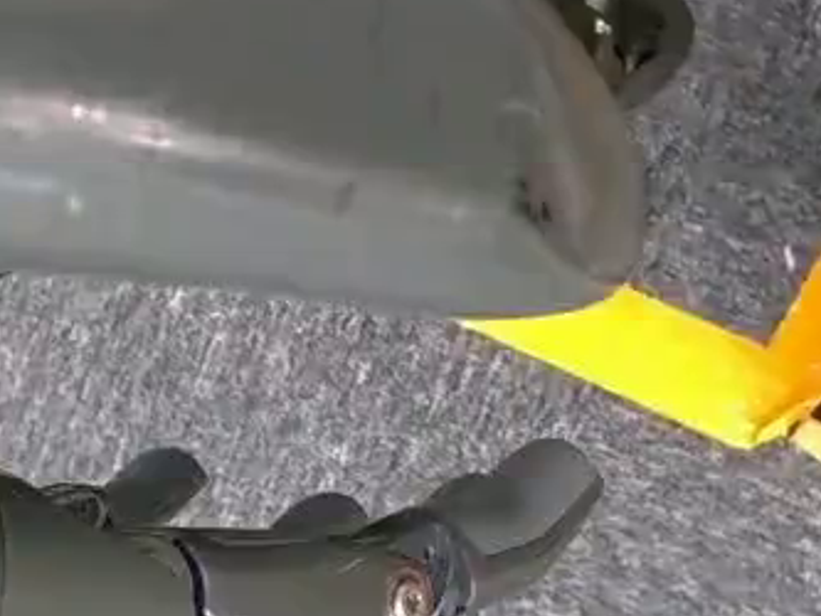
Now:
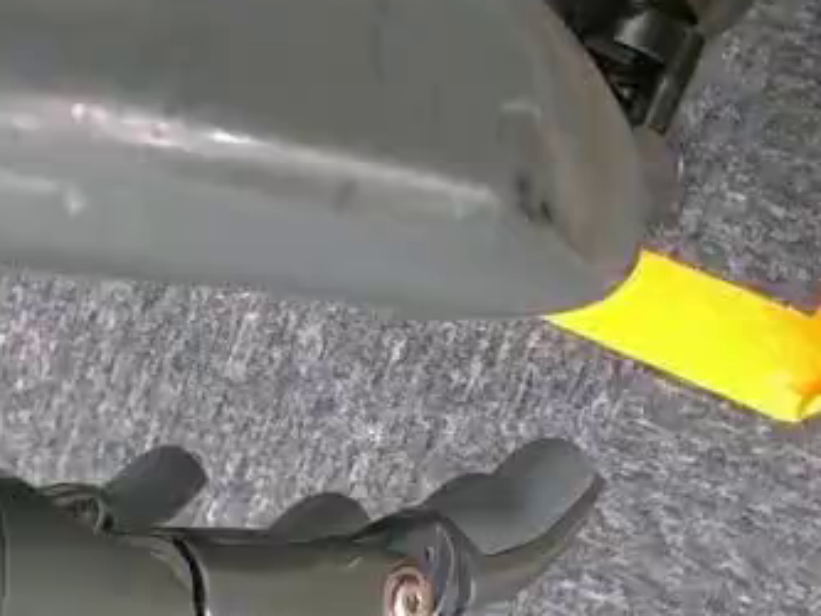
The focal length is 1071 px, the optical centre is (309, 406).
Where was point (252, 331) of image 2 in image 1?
[221, 351]
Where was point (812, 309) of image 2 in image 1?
[765, 340]
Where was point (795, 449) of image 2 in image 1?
[748, 476]
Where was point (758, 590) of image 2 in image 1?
[710, 612]
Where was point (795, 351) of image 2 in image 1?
[748, 380]
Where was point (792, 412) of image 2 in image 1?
[745, 440]
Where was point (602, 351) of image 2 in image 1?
[562, 376]
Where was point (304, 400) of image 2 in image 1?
[271, 419]
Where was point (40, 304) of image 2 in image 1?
[13, 320]
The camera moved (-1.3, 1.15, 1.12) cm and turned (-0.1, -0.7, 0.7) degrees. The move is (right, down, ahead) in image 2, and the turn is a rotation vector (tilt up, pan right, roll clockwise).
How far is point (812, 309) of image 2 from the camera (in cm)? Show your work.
Match in image 1: (765, 340)
Lens distortion: small
Corrected for the turn = (765, 340) rotated by (0.1, 0.7, -0.7) degrees = (780, 332)
Parallax in x = 780 - 812 = -32 px
Pixels from centre = 780 - 309 = 471 px
Depth = (focal length * move right - pixels from centre * move ahead) / parallax = (1071 * (-1.3) - 471 * 1.12) / (-32) = (-1392.3 - 527.52) / (-32) = -1919.82 / (-32) = 60.0 cm
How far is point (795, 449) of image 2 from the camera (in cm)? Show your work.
Match in image 1: (748, 476)
Lens distortion: small
Corrected for the turn = (748, 476) rotated by (0.1, 0.7, -0.7) degrees = (764, 469)
Parallax in x = 764 - 795 = -31 px
Pixels from centre = 764 - 309 = 455 px
Depth = (focal length * move right - pixels from centre * move ahead) / parallax = (1071 * (-1.3) - 455 * 1.12) / (-31) = (-1392.3 - 509.6) / (-31) = -1901.9 / (-31) = 61.4 cm
